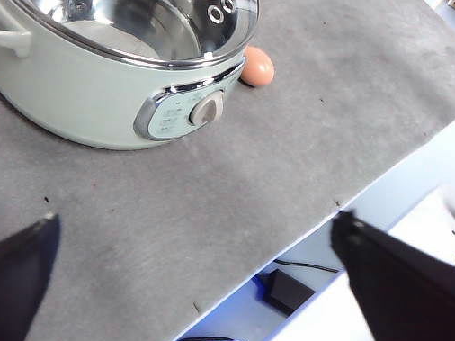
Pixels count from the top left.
Estimate the left/right move needed to align the gripper with the pot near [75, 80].

left by 9.0 cm

In the wrist camera's image, what's the vertical gap between the pot and the gripper's pointing direction?

up by 0.9 cm

What is the remaining forward travel for the fingers to reach the pot?

18.5 cm

